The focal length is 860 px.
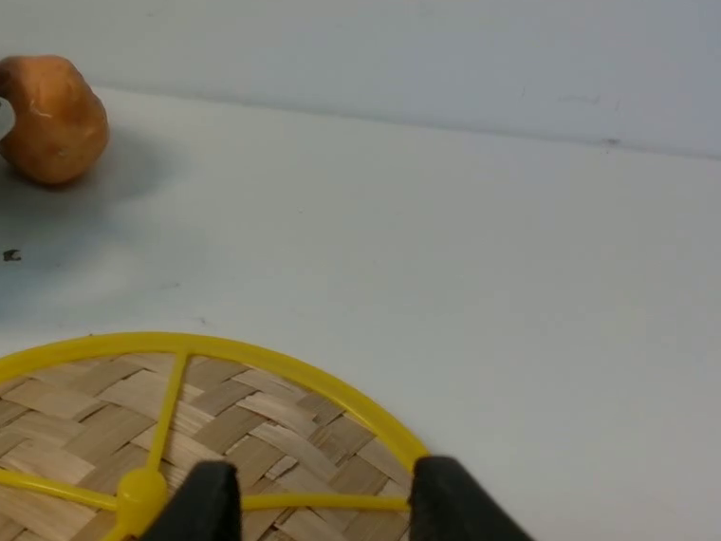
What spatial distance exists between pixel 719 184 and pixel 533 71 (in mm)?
139

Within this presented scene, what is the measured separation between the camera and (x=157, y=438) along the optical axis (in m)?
0.302

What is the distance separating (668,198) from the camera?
21.71 inches

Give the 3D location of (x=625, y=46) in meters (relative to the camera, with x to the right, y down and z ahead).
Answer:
(0.167, -0.142, 0.567)

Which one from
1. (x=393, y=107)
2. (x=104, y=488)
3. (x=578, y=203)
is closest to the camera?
(x=104, y=488)

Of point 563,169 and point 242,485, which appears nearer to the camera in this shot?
point 242,485

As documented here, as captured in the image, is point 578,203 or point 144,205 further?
point 578,203

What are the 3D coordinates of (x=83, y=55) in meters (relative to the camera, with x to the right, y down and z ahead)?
(-0.191, -0.148, 0.589)

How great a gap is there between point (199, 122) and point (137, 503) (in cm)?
35.2

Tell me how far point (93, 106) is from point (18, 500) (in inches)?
9.95

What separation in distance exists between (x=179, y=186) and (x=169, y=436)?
0.738 feet

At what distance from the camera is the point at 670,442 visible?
1.186 feet

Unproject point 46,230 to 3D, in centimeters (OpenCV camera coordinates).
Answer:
(-16.4, -2.1, 44.3)

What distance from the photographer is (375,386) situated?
1.211 feet

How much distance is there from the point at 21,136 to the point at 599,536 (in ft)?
1.103

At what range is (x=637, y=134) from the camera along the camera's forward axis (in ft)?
1.970

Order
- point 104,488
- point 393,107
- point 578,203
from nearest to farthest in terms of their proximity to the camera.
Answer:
point 104,488 < point 578,203 < point 393,107

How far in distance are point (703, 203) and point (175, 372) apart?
1.190ft

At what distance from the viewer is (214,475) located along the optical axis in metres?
0.106

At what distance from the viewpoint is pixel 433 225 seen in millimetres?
492

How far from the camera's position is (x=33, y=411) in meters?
0.314

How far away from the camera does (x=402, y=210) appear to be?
0.504 meters
